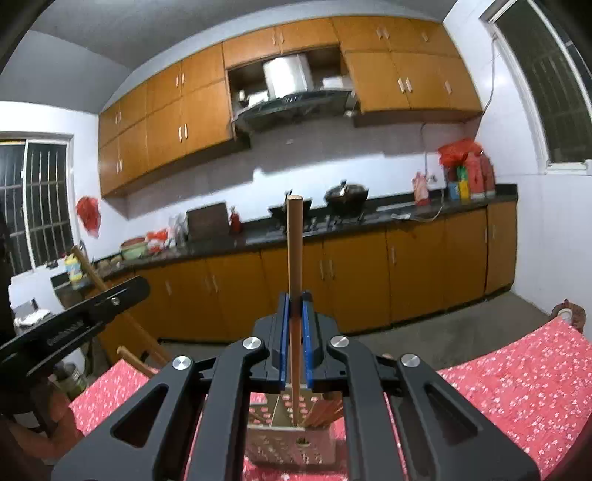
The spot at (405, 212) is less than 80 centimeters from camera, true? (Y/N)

N

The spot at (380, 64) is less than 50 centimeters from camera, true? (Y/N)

N

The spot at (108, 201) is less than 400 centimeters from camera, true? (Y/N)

Y

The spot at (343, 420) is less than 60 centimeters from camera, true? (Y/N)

Y

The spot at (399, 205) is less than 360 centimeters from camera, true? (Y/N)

Y

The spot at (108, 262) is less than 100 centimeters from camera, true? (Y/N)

N

